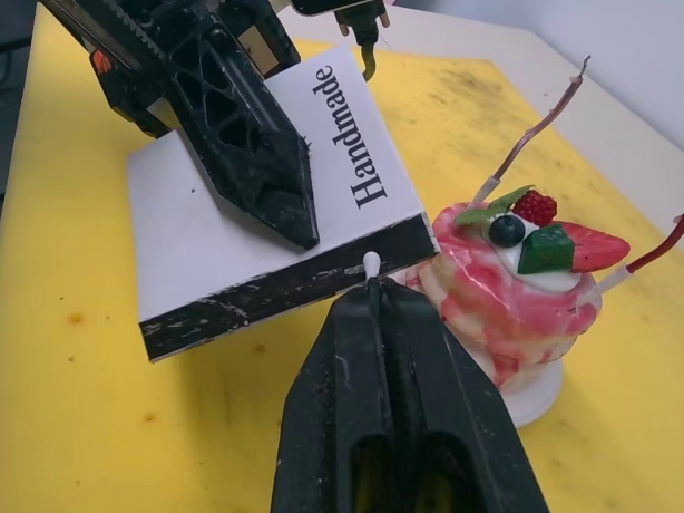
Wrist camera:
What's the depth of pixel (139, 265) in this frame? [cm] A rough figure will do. 13
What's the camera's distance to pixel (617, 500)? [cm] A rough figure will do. 21
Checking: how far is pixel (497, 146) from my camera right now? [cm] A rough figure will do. 42
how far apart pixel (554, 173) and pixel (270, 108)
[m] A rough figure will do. 0.37
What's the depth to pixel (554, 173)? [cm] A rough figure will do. 41
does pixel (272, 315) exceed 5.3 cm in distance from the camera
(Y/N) Y
